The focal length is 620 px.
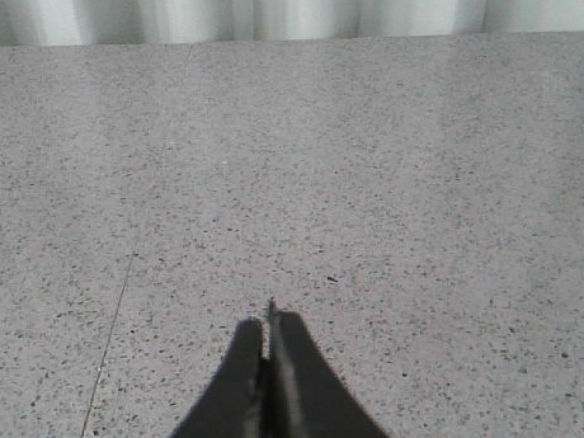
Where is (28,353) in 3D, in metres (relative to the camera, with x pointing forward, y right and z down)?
(0.329, -0.139, 0.071)

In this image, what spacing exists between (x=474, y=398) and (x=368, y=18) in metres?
0.47

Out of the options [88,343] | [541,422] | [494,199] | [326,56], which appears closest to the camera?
[541,422]

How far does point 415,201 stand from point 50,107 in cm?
32.8

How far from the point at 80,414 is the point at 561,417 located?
226 mm

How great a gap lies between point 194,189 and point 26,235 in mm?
116

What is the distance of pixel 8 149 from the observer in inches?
19.12

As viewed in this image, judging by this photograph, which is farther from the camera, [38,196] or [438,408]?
[38,196]

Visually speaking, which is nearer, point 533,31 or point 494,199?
point 494,199

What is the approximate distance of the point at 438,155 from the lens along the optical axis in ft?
1.56

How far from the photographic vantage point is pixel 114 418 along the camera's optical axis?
300 mm

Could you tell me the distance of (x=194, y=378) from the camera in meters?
0.32

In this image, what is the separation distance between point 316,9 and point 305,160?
0.24 metres

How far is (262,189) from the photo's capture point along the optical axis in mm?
442

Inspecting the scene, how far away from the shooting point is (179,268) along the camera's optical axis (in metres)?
0.38

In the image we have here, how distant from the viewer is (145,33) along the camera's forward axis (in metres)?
0.67

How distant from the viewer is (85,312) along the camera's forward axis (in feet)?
1.15

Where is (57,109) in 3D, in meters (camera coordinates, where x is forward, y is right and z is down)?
(0.535, -0.205, -0.095)

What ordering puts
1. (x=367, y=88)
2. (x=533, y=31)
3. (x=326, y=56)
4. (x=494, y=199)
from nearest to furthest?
(x=494, y=199), (x=367, y=88), (x=326, y=56), (x=533, y=31)

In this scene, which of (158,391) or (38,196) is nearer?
(158,391)

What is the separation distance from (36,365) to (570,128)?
0.42 meters

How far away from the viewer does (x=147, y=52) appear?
62.5 centimetres

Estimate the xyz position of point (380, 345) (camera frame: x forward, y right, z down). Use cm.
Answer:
(33.5, 4.6, 6.6)
